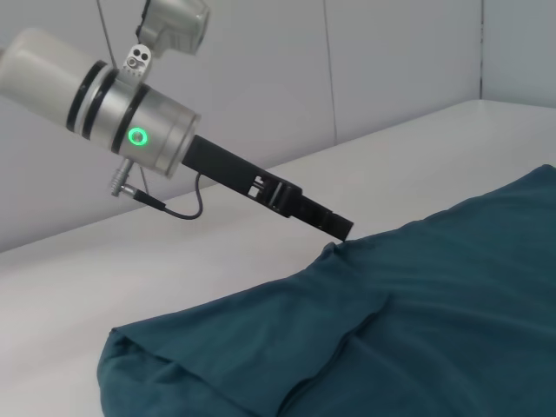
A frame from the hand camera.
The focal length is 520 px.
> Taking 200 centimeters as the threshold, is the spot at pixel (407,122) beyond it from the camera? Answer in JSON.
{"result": false}
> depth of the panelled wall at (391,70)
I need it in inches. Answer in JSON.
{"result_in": 40.5}
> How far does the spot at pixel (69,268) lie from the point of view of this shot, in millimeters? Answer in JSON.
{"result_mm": 669}
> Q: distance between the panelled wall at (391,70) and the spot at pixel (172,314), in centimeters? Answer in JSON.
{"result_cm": 71.2}
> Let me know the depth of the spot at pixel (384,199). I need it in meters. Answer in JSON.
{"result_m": 0.737}
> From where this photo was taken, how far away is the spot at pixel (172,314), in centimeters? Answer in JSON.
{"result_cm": 51.2}
